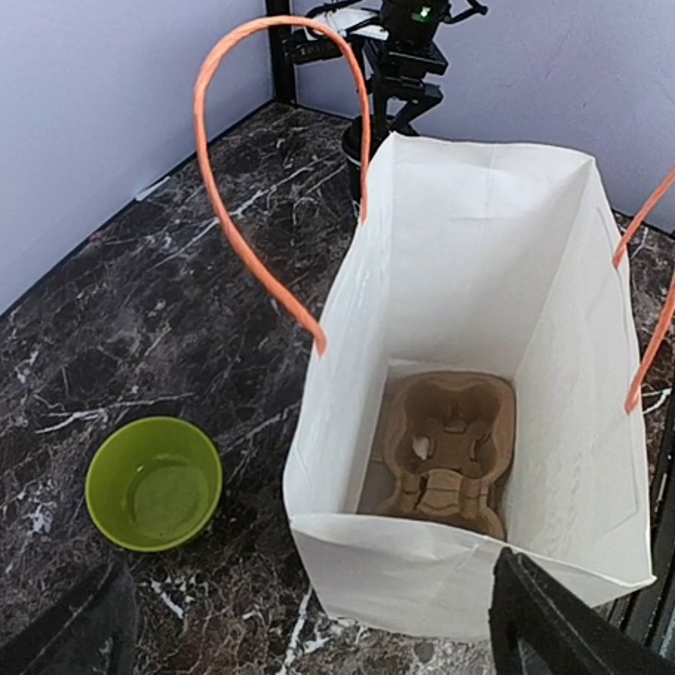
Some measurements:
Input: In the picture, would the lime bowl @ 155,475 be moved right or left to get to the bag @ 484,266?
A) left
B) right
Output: B
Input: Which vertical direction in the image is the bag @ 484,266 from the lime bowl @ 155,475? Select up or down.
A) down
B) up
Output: B
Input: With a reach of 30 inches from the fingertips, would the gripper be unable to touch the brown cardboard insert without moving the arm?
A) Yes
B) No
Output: B
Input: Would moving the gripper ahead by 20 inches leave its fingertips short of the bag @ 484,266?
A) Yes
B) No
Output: B
